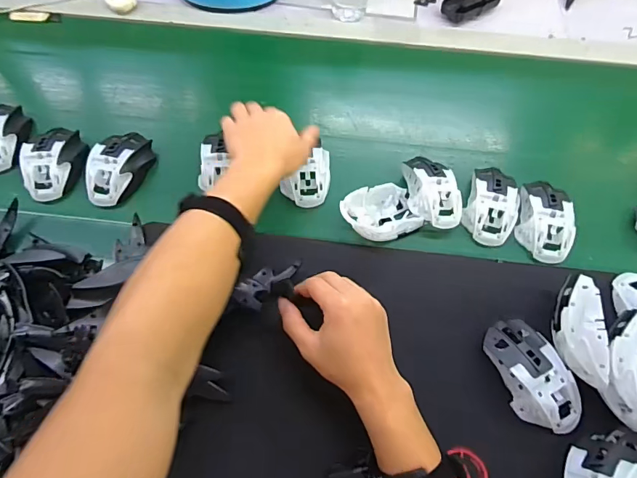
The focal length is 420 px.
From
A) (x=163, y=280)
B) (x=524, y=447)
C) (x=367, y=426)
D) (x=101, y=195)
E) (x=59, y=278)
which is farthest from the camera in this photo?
(x=101, y=195)

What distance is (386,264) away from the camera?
19.57 inches

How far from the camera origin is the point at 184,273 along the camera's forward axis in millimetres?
282

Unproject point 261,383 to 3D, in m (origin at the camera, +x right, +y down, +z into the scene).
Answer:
(-0.063, 0.159, 0.462)

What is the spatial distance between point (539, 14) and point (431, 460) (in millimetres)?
773

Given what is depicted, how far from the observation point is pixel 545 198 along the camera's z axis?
0.522m

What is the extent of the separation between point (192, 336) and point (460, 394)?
1.019 ft

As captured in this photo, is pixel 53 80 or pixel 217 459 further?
pixel 53 80

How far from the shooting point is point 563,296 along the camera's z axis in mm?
442

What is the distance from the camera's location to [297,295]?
407mm

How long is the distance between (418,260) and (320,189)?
0.159 meters

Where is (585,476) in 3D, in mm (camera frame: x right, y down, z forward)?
(237, 211, 371)

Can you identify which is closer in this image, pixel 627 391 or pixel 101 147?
pixel 627 391

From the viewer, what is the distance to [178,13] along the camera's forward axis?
2.494ft

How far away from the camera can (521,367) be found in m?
0.419

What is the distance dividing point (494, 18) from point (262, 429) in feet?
2.513

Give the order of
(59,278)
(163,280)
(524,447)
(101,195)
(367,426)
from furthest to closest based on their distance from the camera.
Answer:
(101,195), (59,278), (524,447), (367,426), (163,280)

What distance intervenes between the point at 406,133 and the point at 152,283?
45.6cm

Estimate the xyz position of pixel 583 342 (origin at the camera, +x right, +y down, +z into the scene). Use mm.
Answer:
(258, 101, 407)

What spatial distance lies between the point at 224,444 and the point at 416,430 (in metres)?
0.202

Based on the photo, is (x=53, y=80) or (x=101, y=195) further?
(x=53, y=80)

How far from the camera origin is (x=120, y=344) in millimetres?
248

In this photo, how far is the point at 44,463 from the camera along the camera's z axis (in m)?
0.208
